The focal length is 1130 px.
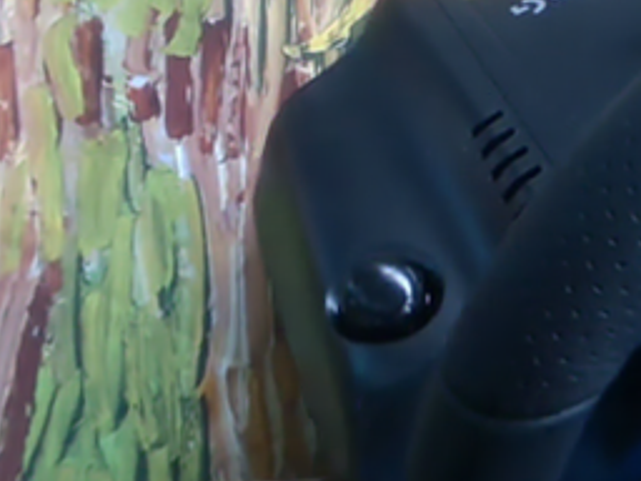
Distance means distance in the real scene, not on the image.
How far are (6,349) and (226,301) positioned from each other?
0.260ft

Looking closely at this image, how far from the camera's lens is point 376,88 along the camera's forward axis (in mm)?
372

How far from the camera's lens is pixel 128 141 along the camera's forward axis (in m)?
0.452

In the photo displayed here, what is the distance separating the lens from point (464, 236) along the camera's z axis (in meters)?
0.315

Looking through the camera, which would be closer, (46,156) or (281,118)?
(281,118)

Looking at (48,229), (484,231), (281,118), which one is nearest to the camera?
(484,231)

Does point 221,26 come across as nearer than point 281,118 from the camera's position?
No

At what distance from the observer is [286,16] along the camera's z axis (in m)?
0.465

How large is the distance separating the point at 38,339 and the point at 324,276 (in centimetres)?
14.4

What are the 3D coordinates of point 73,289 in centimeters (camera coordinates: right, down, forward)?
(-9.0, 1.8, 43.7)

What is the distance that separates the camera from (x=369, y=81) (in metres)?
0.377

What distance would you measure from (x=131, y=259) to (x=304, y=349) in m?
0.114

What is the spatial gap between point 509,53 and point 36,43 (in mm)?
201

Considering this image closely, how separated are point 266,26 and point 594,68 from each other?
17.3 centimetres

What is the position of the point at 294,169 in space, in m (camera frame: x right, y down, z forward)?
(-0.008, -0.023, 0.376)

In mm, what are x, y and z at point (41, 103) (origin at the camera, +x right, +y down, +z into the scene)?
(-105, -52, 454)

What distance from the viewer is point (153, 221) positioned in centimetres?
44.4

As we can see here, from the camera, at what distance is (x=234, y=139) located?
0.452m

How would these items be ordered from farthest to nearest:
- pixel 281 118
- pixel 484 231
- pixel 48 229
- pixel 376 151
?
pixel 48 229
pixel 281 118
pixel 376 151
pixel 484 231

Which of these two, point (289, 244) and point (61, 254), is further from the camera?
point (61, 254)

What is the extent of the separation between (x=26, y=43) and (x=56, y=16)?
1.6 centimetres

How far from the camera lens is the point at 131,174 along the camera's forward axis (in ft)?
1.470

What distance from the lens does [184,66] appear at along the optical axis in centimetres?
46.0
